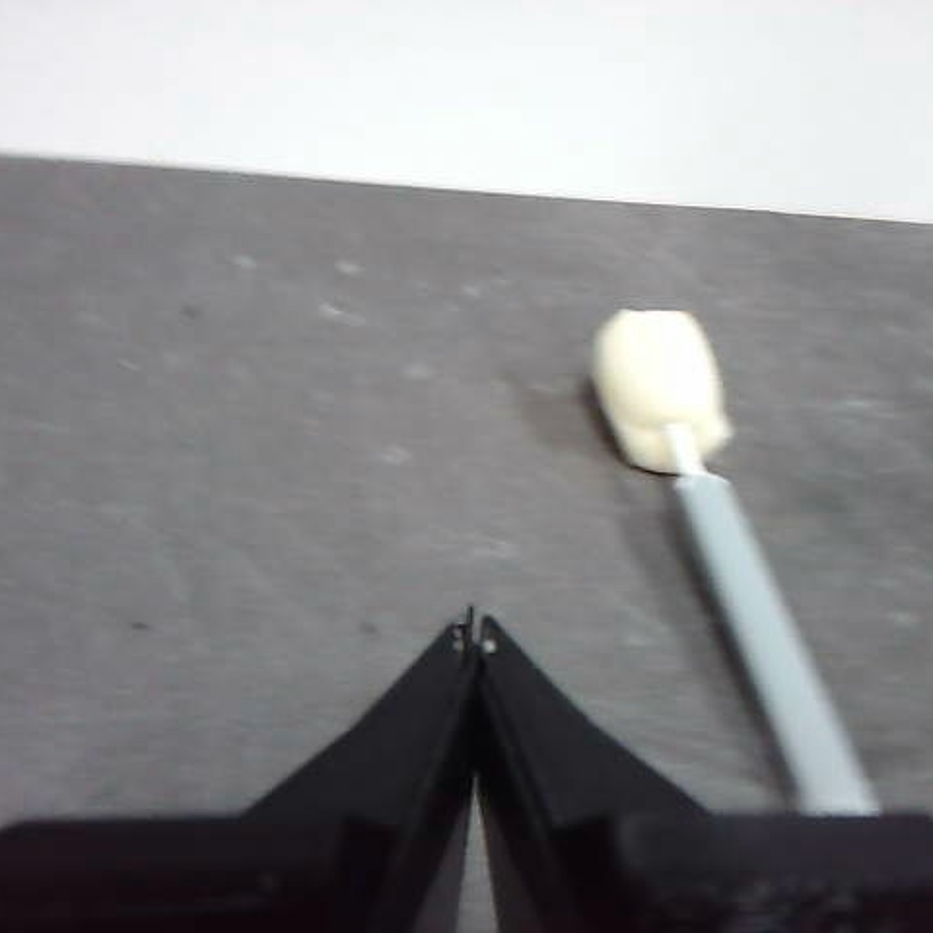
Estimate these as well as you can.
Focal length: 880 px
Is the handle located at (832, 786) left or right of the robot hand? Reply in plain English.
To grasp the handle located at (832, 786), the jaws have to slide right.

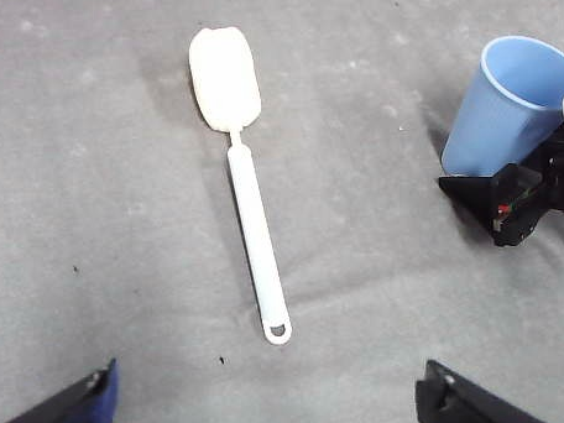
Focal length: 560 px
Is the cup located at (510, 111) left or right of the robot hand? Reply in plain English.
To grasp the cup located at (510, 111), the jaws have to slide right.

